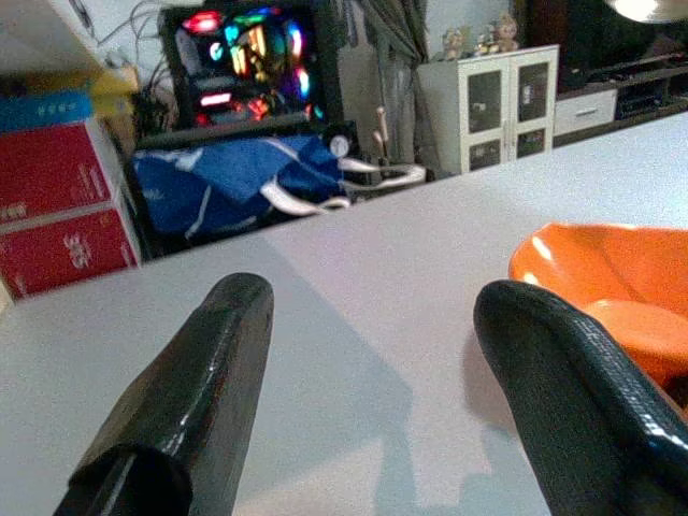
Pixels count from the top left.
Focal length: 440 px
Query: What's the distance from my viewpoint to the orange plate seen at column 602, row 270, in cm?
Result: 37.9 cm.
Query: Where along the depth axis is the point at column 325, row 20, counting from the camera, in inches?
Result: 42.8 in.
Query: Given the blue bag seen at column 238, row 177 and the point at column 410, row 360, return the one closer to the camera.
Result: The point at column 410, row 360.
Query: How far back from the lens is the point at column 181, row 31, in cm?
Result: 103.6 cm.
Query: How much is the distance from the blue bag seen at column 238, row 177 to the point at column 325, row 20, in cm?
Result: 59.4 cm.
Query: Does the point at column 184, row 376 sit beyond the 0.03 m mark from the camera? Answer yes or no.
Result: Yes.
